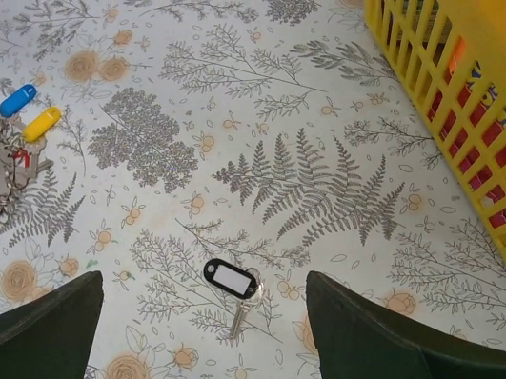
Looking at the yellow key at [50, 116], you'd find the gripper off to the right in this shot.
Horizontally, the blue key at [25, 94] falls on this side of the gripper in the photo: left
